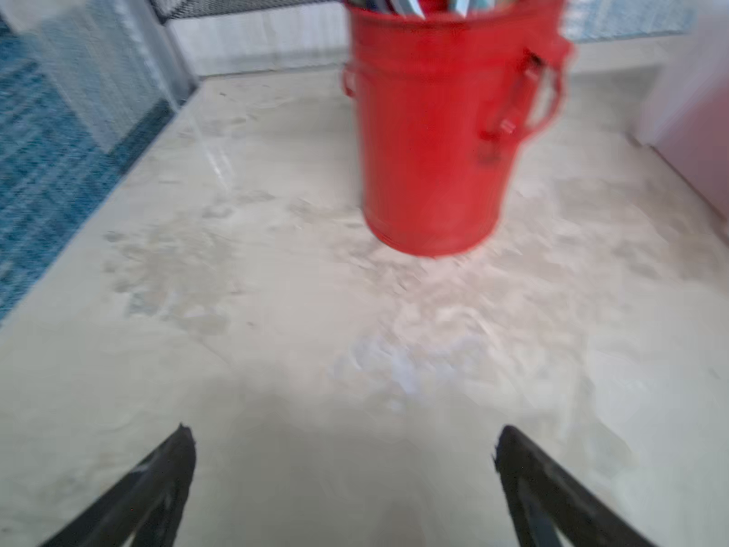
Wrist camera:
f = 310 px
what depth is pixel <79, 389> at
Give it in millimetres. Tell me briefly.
In camera coordinates, pixel <79, 389> has a depth of 157 mm.

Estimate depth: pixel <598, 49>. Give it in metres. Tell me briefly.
The z-distance from the camera to pixel <598, 49> is 0.329 m.

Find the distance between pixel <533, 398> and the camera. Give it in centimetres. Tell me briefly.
Pixel <533, 398> lies at roughly 14.2 cm from the camera.

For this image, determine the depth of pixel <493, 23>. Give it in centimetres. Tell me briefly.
The estimated depth of pixel <493, 23> from the camera is 10.2 cm.

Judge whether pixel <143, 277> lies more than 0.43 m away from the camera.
Nope

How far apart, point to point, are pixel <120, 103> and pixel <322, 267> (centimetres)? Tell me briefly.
The actual distance between pixel <120, 103> and pixel <322, 267> is close to 35.0 cm.

